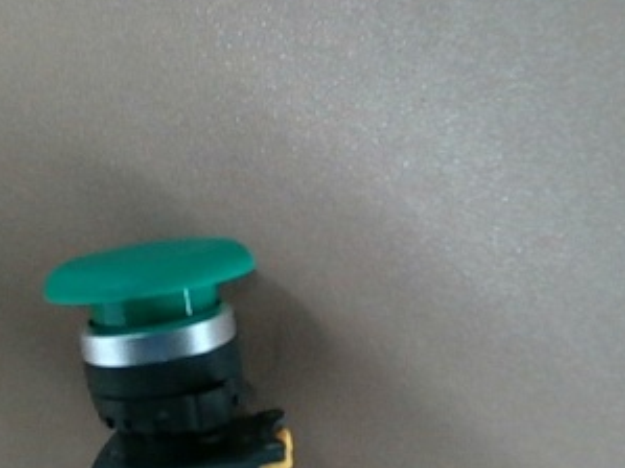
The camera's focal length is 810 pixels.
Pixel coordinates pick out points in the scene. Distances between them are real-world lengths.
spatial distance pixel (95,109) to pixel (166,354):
56 mm
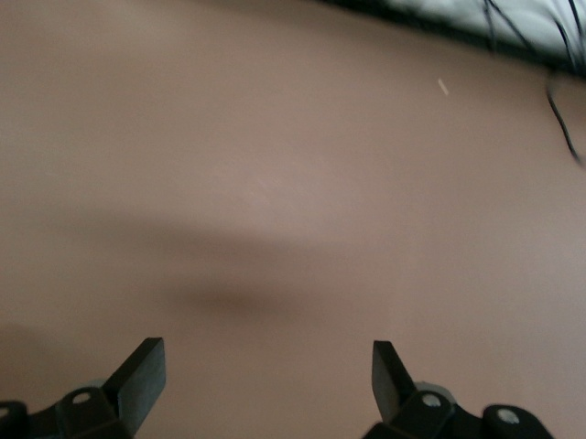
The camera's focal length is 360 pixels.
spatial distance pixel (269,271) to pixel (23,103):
335 mm
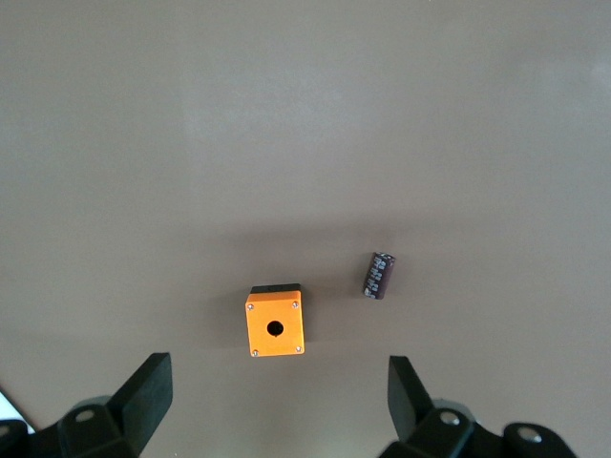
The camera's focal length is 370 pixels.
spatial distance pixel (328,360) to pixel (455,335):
197 mm
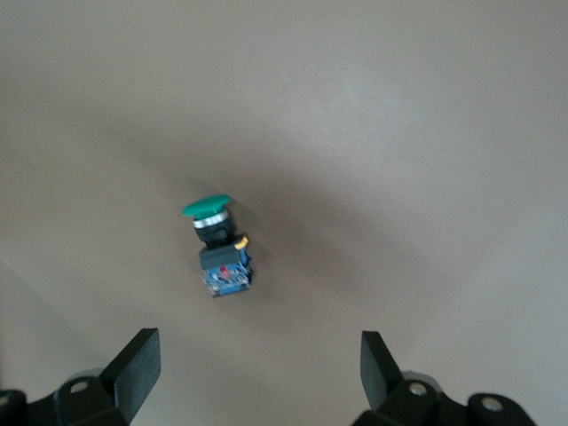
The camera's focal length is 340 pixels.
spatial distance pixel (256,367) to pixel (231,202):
157 mm
